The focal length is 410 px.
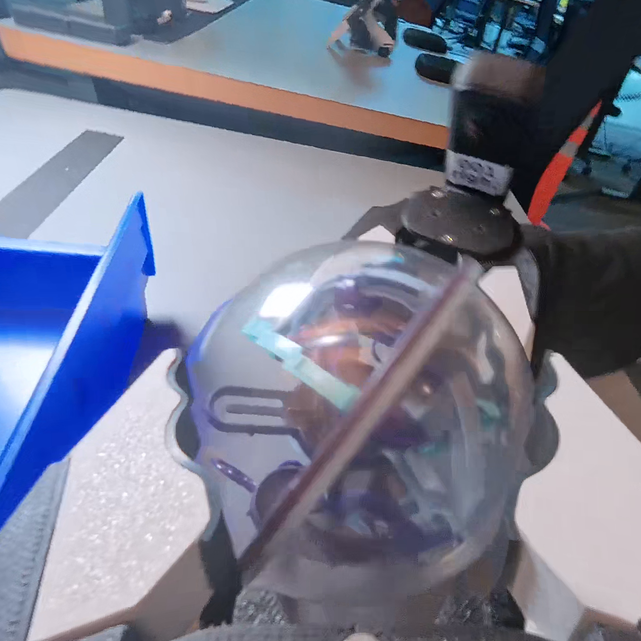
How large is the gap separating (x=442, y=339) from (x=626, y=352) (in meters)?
0.344

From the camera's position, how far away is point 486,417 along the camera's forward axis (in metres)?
0.125

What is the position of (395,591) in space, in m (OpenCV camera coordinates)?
(0.025, 0.089, 0.119)

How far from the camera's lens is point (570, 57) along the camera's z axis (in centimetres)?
111.9

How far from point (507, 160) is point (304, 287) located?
0.545ft

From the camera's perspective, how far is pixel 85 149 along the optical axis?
0.565 meters

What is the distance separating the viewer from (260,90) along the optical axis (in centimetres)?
65.8

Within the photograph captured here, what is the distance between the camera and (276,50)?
85.4cm

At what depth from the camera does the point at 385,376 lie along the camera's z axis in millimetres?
113

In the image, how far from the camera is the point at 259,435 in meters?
0.126

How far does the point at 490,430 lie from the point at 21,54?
80.2 cm

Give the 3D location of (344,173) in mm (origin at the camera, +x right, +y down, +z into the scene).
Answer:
(42, -204, 630)

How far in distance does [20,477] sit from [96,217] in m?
0.361

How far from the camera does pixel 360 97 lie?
0.706m

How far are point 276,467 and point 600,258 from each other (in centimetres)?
35.9

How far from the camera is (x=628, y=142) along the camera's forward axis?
3862 mm

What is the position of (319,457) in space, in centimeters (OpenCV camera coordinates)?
(0.1, 4.1, 11.4)
